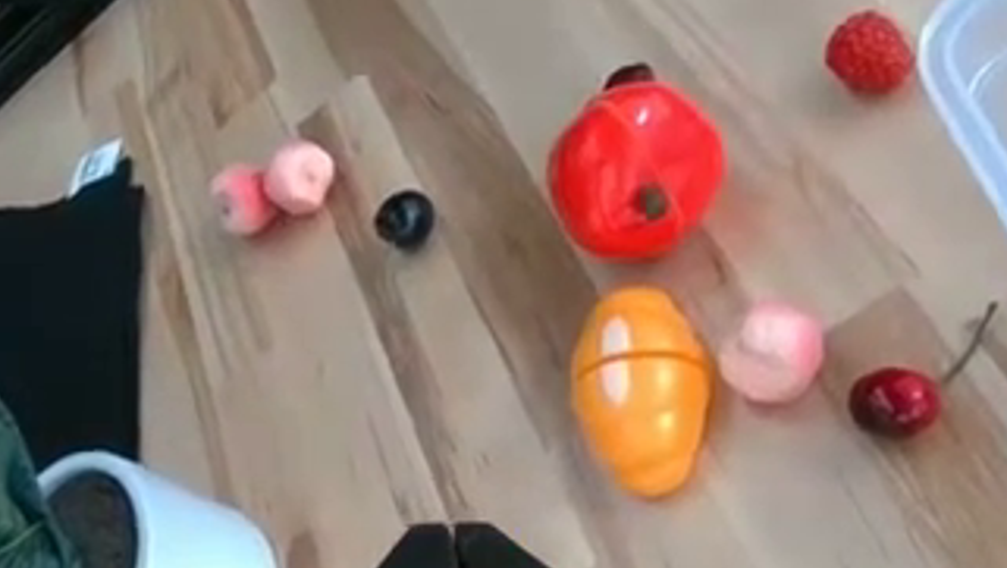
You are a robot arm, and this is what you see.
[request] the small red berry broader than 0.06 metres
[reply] No
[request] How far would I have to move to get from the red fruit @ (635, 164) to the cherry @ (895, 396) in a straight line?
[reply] Approx. 0.111 metres
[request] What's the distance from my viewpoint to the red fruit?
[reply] Approx. 0.342 metres
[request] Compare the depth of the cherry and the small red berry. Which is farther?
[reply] The small red berry
